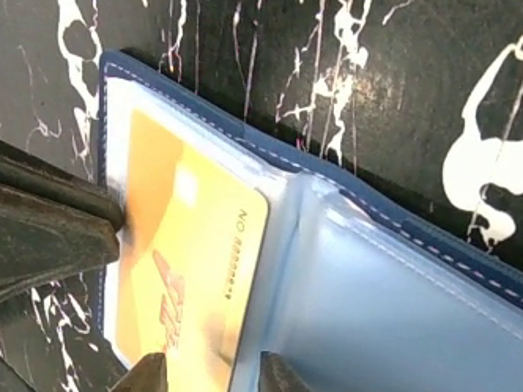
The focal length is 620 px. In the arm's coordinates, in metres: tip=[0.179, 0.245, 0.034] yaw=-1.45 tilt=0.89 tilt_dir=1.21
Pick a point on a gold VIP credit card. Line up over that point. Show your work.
Gold VIP credit card: at (194, 218)
Spot straight below the gripper: (239, 354)
Gap right in the picture ≈ -0.017 m
Gap up in the picture ≈ 0.030 m
Picture right, in the arm's axes = (cos(yaw), sin(yaw)) = (cos(-1.45), sin(-1.45)) = (0.121, -0.993)
Picture up, in the arm's axes = (-sin(yaw), cos(yaw)) = (0.993, 0.121)
Move = gap right × picture right + gap up × picture up = -0.017 × (0.121, -0.993) + 0.030 × (0.993, 0.121) = (0.028, 0.021) m
Target = tip + move = (0.179, 0.245) + (0.028, 0.021) = (0.207, 0.266) m
Distance to move = √(0.028² + 0.021²) = 0.035 m
Lined up before moving (within 0.02 m)? 0.035 ≥ 0.02, so no
